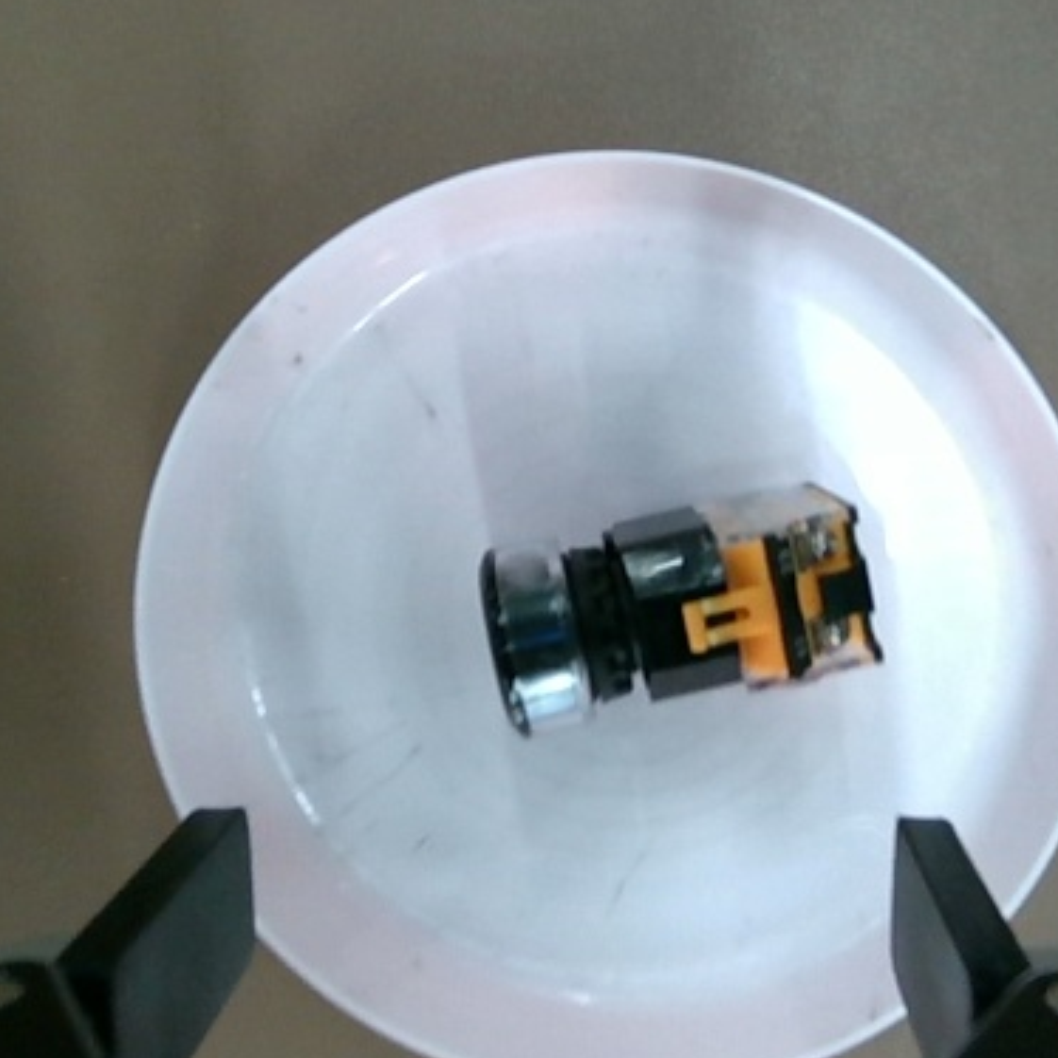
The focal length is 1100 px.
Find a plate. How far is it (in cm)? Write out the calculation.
Pixel: (564, 343)
Edges: (273, 943), (967, 297)
Span in pixels = sqrt((967 - 273)^2 + (943 - 297)^2) = 948 px
True span: about 18.8 cm
Depth = focal length * true span / span in pixels = 1100 * 18.8 / 948 = 21.8 cm
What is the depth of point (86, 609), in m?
0.232
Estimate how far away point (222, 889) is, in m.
0.140
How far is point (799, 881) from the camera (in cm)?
22.8
